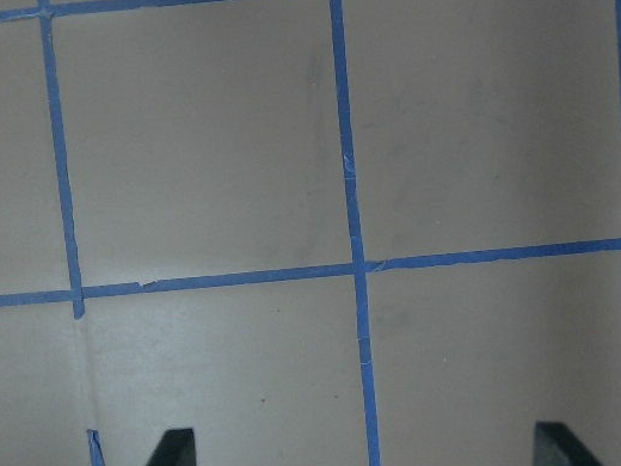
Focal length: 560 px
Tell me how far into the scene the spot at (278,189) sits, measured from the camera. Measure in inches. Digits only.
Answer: 18.8
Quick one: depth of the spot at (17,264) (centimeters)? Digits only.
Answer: 48.6
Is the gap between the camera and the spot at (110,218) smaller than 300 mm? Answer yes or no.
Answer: no
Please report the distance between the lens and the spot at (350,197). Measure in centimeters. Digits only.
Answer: 47.7
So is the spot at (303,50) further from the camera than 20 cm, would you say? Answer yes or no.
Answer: yes
